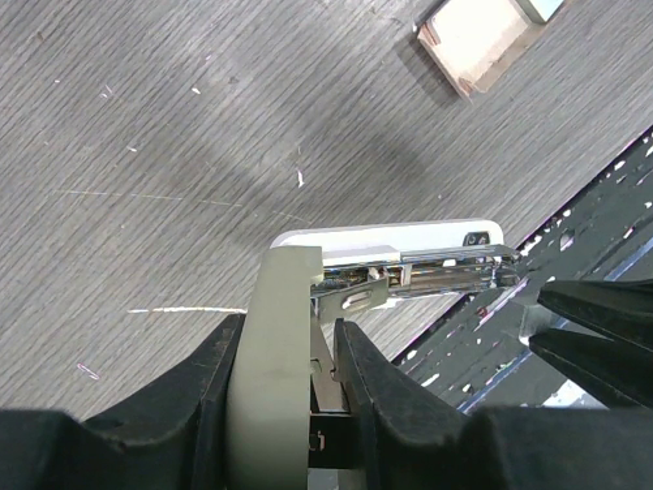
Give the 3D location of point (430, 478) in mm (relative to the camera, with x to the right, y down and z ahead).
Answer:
(10, 22, 48)

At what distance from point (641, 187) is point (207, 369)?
28.2 cm

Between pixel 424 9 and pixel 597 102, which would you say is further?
pixel 597 102

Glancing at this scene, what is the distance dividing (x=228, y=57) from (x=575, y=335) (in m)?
0.163

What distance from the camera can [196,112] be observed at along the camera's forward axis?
20.5 centimetres

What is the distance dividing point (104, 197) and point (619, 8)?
0.808 feet

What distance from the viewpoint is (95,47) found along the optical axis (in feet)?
0.608

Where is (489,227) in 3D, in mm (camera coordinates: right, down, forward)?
(68, -7, 220)

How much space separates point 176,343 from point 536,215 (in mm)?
197

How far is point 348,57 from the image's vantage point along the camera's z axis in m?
0.216

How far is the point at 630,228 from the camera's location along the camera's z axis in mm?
302

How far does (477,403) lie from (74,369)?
22.8cm

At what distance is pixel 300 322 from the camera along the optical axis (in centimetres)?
12.3

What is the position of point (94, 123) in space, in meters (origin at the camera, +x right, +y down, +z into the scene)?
(-0.090, -0.047, 0.194)

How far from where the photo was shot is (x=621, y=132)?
10.81 inches

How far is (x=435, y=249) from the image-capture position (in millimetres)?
203

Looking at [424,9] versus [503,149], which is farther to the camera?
[503,149]

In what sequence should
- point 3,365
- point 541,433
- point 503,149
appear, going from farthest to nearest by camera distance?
point 503,149 → point 3,365 → point 541,433

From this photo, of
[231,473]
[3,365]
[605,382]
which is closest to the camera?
[231,473]

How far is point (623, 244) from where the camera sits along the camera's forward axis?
305 millimetres

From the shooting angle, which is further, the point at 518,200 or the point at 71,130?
the point at 518,200

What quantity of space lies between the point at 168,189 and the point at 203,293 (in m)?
0.052

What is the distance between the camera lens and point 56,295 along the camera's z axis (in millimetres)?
213
